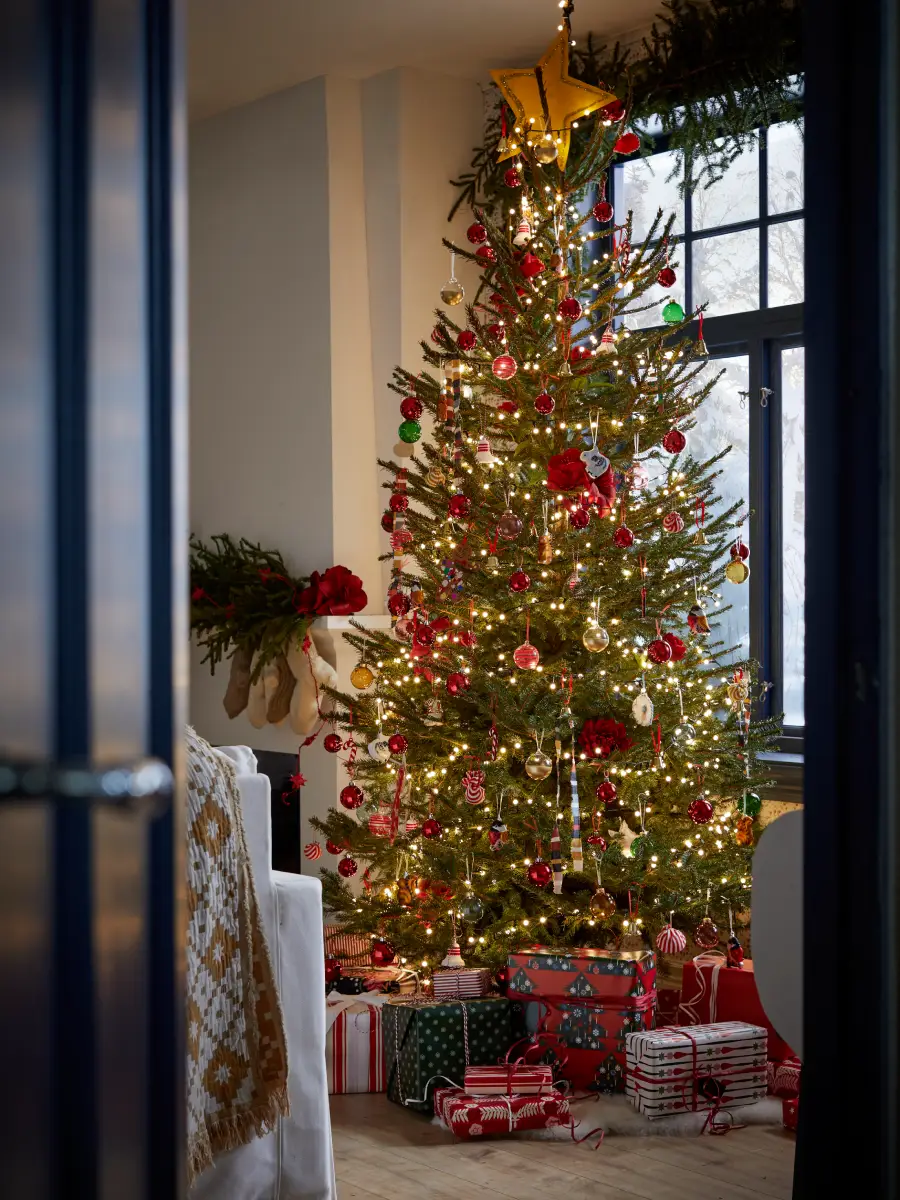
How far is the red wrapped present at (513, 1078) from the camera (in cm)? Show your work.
Opposite edges: (464, 1080), (552, 1078)
Physical size ~ 20.1 cm
Size in the image = sqrt((552 - 464)**2 + (1080 - 1078)**2) = 88 px
Focal length ~ 1380 px
Depth = focal length * physical size / size in the image = 1380 * 20.1 / 88 = 315.2 cm
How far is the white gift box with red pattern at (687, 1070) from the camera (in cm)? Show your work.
Opposite edges: (625, 1076), (767, 1063)
Physical size ~ 32.9 cm
Size in the image = sqrt((767 - 625)**2 + (1076 - 1063)**2) = 143 px
Depth = focal length * physical size / size in the image = 1380 * 32.9 / 143 = 317.5 cm
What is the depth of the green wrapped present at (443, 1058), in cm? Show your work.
Opposite edges: (382, 1033), (523, 1033)
Physical size ~ 33.5 cm
Size in the image = 523 - 382 = 141 px
Depth = focal length * physical size / size in the image = 1380 * 33.5 / 141 = 327.9 cm
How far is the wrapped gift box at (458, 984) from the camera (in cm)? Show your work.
Opposite edges: (432, 985), (492, 982)
Physical size ~ 15.0 cm
Size in the image = sqrt((492 - 432)**2 + (985 - 982)**2) = 60 px
Depth = focal length * physical size / size in the image = 1380 * 15.0 / 60 = 345.0 cm
